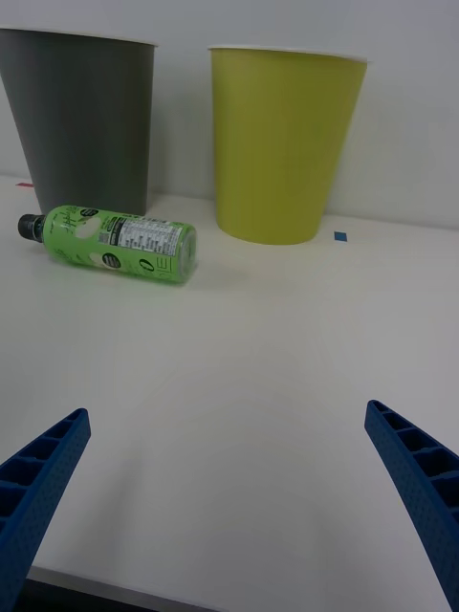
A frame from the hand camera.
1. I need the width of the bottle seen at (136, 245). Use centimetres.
Looks like 5.9 centimetres.
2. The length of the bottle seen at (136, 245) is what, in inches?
Roughly 8.1 inches.
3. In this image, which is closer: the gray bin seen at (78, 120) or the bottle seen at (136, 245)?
That's the bottle.
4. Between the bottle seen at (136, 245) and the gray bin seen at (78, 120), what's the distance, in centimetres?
Straight line: 19.4 centimetres.
